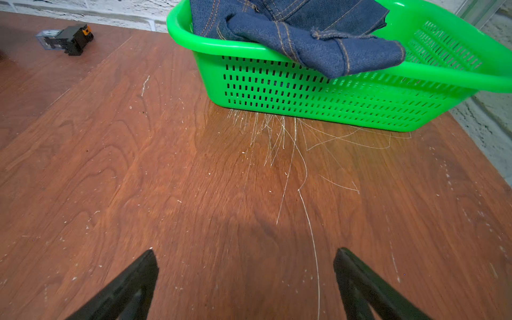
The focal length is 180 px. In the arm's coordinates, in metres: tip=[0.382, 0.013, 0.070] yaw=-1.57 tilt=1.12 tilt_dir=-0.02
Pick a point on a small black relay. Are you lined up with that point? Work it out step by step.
Small black relay: pixel (67, 39)
Spot straight below the gripper: (248, 275)
Offset right in the image ≈ -0.314 m
Offset up in the image ≈ 0.315 m
Image right, in the arm's axes = (cos(yaw), sin(yaw)) = (cos(-1.57), sin(-1.57)) = (0.001, -1.000)
Image up, in the arm's axes = (-sin(yaw), cos(yaw)) = (1.000, 0.001)
Move = offset right × image right + offset up × image up = -0.314 × (0.001, -1.000) + 0.315 × (1.000, 0.001) = (0.315, 0.314) m
Target = tip + move = (0.382, 0.013) + (0.315, 0.314) = (0.697, 0.327) m
Length of the move = √(0.315² + 0.314²) = 0.445 m
Lined up (within 0.02 m)? 0.445 ≥ 0.02, so no
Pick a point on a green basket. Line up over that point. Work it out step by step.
Green basket: pixel (304, 91)
Spot straight below the gripper: (248, 275)
Offset right in the image ≈ 0.062 m
Offset up in the image ≈ 0.166 m
Image right, in the arm's axes = (cos(yaw), sin(yaw)) = (cos(-1.57), sin(-1.57)) = (0.001, -1.000)
Image up, in the arm's axes = (-sin(yaw), cos(yaw)) = (1.000, 0.001)
Move = offset right × image right + offset up × image up = 0.062 × (0.001, -1.000) + 0.166 × (1.000, 0.001) = (0.166, -0.062) m
Target = tip + move = (0.382, 0.013) + (0.166, -0.062) = (0.548, -0.049) m
Length of the move = √(0.166² + (-0.062)²) = 0.177 m
Lined up to begin with (within 0.02 m)? 0.177 ≥ 0.02, so no
